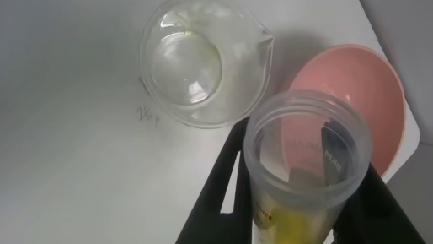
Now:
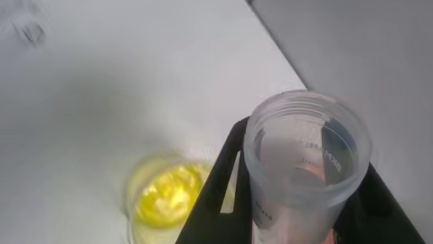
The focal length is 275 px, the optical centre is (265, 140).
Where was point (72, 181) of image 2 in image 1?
[85, 38]
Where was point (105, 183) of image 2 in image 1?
[119, 46]
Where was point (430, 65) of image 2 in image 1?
out of view
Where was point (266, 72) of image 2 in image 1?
out of view
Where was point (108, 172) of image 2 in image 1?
[121, 34]
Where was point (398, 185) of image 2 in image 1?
out of view
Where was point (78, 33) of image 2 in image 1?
out of view
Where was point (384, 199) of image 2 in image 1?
on the gripper
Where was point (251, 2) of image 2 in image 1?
out of view
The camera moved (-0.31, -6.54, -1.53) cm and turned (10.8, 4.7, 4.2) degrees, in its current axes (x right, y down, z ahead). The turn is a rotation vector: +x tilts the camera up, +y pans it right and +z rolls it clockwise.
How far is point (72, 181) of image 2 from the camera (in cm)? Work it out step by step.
In image 1: (85, 38)
Lens distortion: small
Corrected for the turn = (85, 38) rotated by (-10.8, -4.7, -4.2) degrees = (55, 104)
Shift in y = 104 - 181 = -77 px
Pixels from centre = 104 - 140 = -36 px
Depth = (focal length × move down - pixels from centre × move ahead) / shift = (275 × (-6.54) - (-36) × (-1.53)) / (-77) = (-1798.5 - 55.08) / (-77) = -1853.58 / (-77) = 24.1 cm
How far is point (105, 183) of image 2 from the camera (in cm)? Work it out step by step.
In image 1: (119, 46)
Lens distortion: small
Corrected for the turn = (119, 46) rotated by (-10.8, -4.7, -4.2) degrees = (91, 110)
Shift in y = 110 - 183 = -73 px
Pixels from centre = 110 - 140 = -30 px
Depth = (focal length × move down - pixels from centre × move ahead) / shift = (275 × (-6.54) - (-30) × (-1.53)) / (-73) = (-1798.5 - 45.9) / (-73) = -1844.4 / (-73) = 25.3 cm
